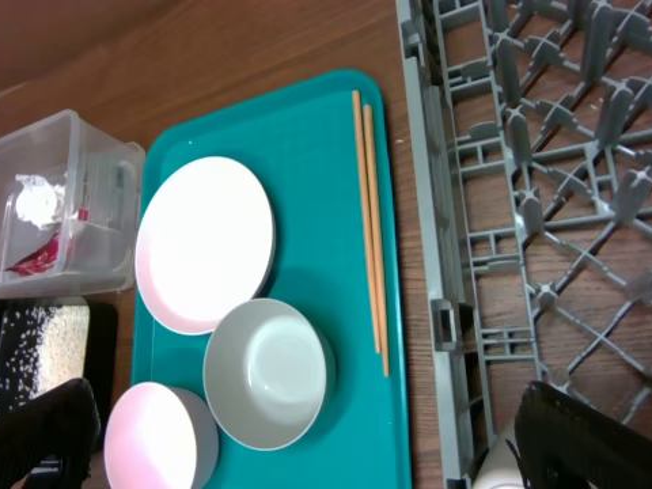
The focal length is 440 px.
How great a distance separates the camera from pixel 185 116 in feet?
1.750

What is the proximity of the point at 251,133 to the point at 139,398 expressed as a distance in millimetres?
295

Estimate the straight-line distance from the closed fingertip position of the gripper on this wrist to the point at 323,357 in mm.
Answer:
251

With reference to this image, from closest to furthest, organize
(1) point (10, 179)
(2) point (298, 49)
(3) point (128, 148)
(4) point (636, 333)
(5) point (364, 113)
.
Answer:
(4) point (636, 333)
(5) point (364, 113)
(2) point (298, 49)
(3) point (128, 148)
(1) point (10, 179)

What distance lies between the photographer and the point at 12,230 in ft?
2.146

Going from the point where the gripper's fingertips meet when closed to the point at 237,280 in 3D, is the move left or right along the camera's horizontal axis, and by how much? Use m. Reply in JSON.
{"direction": "left", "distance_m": 0.085}

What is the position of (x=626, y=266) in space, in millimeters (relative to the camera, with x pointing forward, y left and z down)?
(299, -198, 15)

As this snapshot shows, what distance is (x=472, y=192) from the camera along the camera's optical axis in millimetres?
357

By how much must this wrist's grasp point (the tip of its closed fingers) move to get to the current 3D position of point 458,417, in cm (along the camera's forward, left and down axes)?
(15.0, -7.7, 6.1)

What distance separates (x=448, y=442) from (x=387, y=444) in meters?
0.126

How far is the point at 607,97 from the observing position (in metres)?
0.252

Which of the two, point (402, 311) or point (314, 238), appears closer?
point (402, 311)

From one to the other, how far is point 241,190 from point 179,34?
0.271m

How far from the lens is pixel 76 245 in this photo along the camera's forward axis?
1.443 feet

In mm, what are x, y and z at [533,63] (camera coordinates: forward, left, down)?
(337, -155, -136)

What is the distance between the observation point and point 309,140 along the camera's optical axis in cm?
44.0

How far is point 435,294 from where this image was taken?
258mm

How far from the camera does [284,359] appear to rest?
1.311ft

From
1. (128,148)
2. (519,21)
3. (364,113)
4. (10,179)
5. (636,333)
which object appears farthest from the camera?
(10,179)

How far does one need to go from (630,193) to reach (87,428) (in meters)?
0.280

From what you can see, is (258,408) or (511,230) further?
(258,408)

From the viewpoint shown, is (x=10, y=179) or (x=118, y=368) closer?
(x=118, y=368)

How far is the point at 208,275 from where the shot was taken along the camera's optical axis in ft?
1.508

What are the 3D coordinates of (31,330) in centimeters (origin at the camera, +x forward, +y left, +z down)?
(58.7, 40.8, 12.0)

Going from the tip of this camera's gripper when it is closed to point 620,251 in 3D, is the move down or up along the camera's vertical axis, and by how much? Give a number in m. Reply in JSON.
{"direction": "up", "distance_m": 0.030}

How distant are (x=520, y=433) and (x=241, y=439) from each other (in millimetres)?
306

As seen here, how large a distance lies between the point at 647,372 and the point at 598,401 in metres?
0.034
